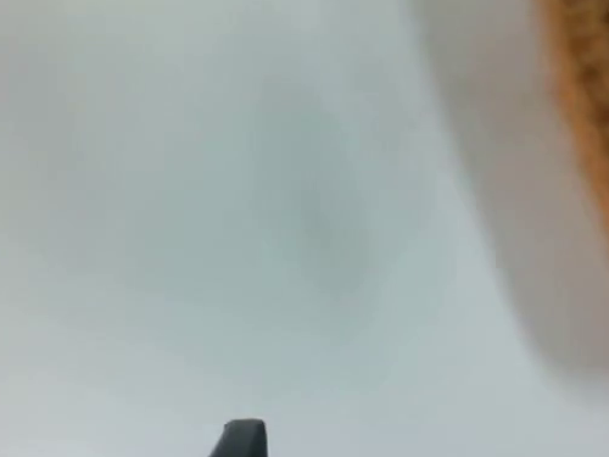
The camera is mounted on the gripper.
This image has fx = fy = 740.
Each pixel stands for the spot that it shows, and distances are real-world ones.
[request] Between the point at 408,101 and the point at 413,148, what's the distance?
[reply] around 16 mm
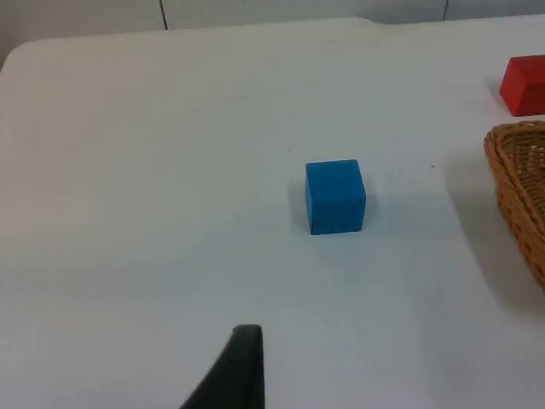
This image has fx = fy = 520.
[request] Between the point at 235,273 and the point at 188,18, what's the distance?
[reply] around 427 mm
